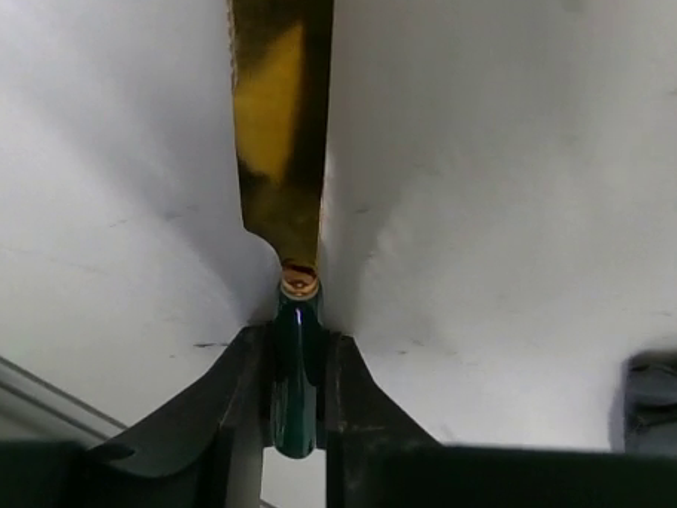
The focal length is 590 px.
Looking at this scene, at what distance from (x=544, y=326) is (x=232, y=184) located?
84 millimetres

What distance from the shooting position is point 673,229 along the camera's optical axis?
0.119m

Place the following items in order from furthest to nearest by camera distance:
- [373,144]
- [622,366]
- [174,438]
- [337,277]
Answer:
[622,366]
[337,277]
[373,144]
[174,438]

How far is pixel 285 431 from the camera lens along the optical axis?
150mm

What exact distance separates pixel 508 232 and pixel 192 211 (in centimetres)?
6.4

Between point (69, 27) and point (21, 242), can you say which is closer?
point (69, 27)

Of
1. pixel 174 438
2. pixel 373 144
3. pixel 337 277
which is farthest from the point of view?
pixel 337 277

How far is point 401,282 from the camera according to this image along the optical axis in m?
0.132

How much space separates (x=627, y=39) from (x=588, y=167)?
0.024 metres

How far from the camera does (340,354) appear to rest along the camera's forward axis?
0.123 m

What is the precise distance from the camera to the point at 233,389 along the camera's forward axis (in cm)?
10.1

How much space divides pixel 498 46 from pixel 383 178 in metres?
0.031

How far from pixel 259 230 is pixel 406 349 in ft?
0.193

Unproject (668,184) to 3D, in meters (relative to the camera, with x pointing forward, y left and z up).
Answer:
(0.110, -0.061, 0.013)

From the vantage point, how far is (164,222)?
118 millimetres

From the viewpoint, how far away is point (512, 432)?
7.38 inches

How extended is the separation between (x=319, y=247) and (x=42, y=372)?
3.77 inches

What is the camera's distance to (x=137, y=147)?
4.11 inches

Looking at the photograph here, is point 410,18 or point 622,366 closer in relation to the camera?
point 410,18

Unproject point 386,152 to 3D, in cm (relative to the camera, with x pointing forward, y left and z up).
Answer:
(10.5, -0.9, 1.8)

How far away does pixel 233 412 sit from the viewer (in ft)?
0.299

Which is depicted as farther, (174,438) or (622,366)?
(622,366)

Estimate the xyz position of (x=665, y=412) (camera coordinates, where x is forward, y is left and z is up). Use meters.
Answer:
(0.156, -0.087, -0.042)
